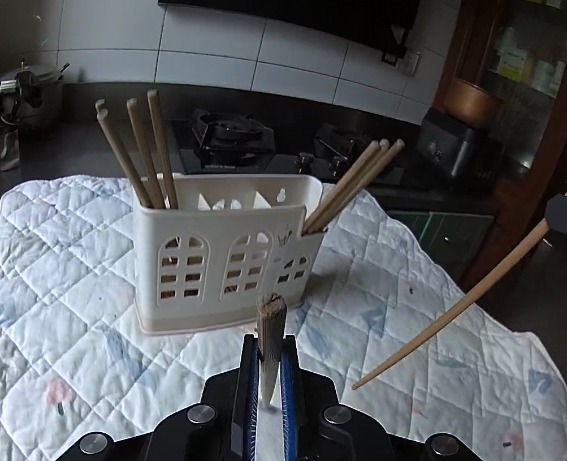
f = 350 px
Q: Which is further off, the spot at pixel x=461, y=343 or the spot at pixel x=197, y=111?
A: The spot at pixel x=197, y=111
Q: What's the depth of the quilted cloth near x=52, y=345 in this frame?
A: ~0.268 m
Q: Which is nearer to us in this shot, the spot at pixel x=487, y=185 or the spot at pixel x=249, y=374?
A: The spot at pixel x=249, y=374
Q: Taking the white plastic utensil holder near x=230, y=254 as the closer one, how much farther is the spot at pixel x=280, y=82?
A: ~0.839 m
